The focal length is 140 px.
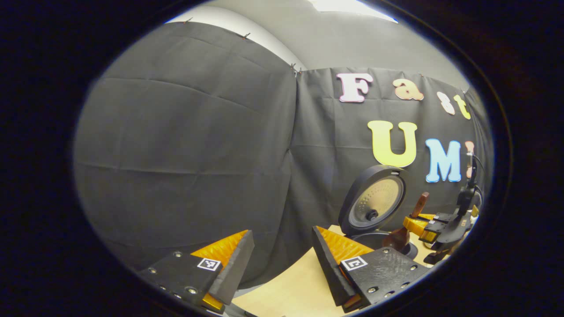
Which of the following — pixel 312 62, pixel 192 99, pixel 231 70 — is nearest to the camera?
pixel 192 99

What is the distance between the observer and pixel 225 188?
608mm

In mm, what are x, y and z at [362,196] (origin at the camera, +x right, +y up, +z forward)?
(227, -118, 341)

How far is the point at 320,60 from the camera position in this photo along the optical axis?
2.198m

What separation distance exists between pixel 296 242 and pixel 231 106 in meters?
1.170

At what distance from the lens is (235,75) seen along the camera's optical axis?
621 mm

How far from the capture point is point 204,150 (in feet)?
1.731

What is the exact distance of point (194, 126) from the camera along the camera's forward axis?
1.584 ft

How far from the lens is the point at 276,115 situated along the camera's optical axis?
913mm

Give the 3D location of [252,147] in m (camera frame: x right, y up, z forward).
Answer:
(-0.162, 0.074, 0.751)

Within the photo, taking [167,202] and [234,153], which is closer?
[167,202]

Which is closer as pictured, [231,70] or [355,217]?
[355,217]

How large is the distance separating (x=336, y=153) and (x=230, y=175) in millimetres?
657

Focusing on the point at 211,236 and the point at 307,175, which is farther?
the point at 307,175

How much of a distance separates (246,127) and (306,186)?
0.572 m

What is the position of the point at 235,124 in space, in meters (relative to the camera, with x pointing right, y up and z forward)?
(-0.233, 0.201, 0.659)

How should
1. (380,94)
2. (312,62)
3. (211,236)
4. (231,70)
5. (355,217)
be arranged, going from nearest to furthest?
1. (355,217)
2. (211,236)
3. (231,70)
4. (380,94)
5. (312,62)

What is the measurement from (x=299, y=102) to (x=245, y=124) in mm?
584

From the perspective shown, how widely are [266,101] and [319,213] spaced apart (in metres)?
0.920

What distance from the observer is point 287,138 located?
0.992m

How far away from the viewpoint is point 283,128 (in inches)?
37.97

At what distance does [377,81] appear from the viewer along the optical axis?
761 mm

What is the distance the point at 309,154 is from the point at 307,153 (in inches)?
0.79
